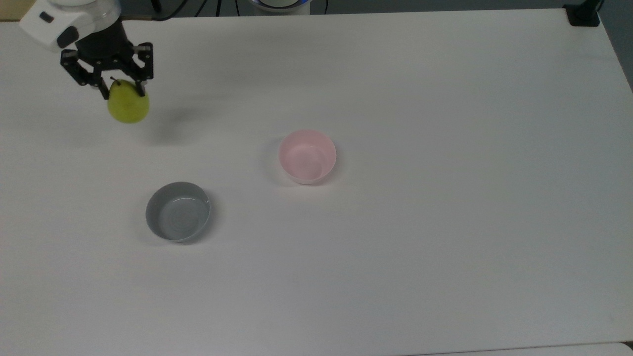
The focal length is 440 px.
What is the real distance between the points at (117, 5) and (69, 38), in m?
0.08
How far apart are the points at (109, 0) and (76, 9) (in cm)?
4.4
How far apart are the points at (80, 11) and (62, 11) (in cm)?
2.3
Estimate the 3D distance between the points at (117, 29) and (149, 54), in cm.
6.7
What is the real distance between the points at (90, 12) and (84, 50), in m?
0.08
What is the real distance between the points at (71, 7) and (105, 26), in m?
0.05
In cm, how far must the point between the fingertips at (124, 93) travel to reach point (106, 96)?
3.0
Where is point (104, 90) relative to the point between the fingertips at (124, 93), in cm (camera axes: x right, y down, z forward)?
-2.3, 0.0, -2.5
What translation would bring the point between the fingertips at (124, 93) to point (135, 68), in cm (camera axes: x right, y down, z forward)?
3.5, -3.6, -3.6
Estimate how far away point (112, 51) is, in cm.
65.8
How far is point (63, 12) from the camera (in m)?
0.57
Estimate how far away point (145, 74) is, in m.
0.74
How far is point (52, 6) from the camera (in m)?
0.58
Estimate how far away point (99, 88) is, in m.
0.75
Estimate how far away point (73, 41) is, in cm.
59.3
